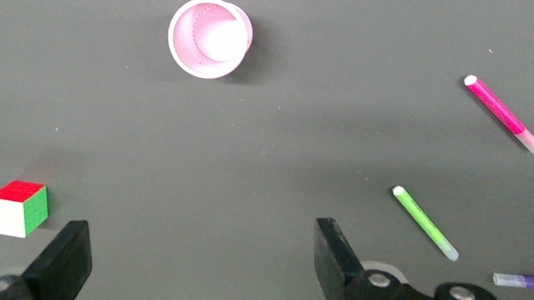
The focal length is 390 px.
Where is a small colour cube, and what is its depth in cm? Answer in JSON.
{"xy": [17, 208], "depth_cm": 57.1}
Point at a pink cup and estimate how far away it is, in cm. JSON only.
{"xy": [210, 35], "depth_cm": 51.8}
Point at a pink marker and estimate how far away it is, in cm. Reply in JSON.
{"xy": [475, 84], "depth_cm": 47.6}
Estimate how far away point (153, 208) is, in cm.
59.9
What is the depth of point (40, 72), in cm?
57.6
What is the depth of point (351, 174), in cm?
53.6
